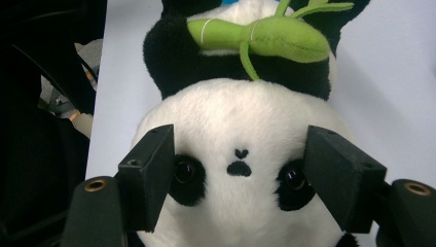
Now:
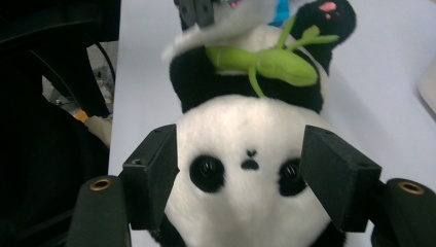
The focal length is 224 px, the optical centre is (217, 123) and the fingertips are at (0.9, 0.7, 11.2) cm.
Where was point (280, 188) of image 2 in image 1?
[279, 200]
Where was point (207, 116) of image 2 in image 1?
[186, 104]
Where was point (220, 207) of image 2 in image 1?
[199, 225]
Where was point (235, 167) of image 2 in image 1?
[220, 172]
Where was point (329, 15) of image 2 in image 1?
out of view
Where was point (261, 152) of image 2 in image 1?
[254, 152]
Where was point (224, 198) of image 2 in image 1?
[204, 213]
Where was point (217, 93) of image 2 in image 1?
[201, 77]
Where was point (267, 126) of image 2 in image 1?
[263, 116]
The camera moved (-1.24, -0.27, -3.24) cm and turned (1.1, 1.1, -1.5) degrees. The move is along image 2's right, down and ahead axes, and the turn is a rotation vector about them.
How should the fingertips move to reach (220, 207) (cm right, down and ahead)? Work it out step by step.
In image 1: (199, 225)
Lens distortion: small
Without the rotation = (199, 225) rotated by (-1.1, -1.1, 1.5) degrees = (192, 230)
Parallax in x = 192 − 220 = -28 px
Pixels from centre = 192 − 217 = -25 px
Depth = (focal length × move right − pixels from centre × move ahead) ÷ parallax = (224 × (-1.24) − (-25) × (-3.24)) ÷ (-28) = (-277.76 − 81) ÷ (-28) = -358.76 ÷ (-28) = 12.8 cm
Right of the camera = (x − centre x) × depth ÷ focal length = (220 − 217) × 12.8 ÷ 224 = 0.2 cm
Down from the camera = (y − centre y) × depth ÷ focal length = (207 − 123) × 12.8 ÷ 224 = 4.8 cm
Offset = (right, down, depth) − fingertips = (0.2, 4.8, 12.8) − (0.9, 0.7, 11.2) = (-0.7, 4.1, 1.6) cm
Between the fingers? no
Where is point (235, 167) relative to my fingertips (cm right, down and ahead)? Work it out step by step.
In image 1: (220, 172)
Lens distortion: small
Without the rotation = (220, 172) rotated by (-1.1, -1.1, 1.5) degrees = (214, 177)
Parallax in x = 214 − 235 = -21 px
Pixels from centre = 214 − 217 = -3 px
Depth = (focal length × move right − pixels from centre × move ahead) ÷ parallax = (224 × (-1.24) − (-3) × (-3.24)) ÷ (-21) = (-277.76 − 9.72) ÷ (-21) = -287.48 ÷ (-21) = 13.7 cm
Right of the camera = (x − centre x) × depth ÷ focal length = (235 − 217) × 13.7 ÷ 224 = 1.1 cm
Down from the camera = (y − centre y) × depth ÷ focal length = (167 − 123) × 13.7 ÷ 224 = 2.7 cm
Offset = (right, down, depth) − fingertips = (1.1, 2.7, 13.7) − (0.9, 0.7, 11.2) = (0.2, 2.0, 2.5) cm
Between the fingers? no
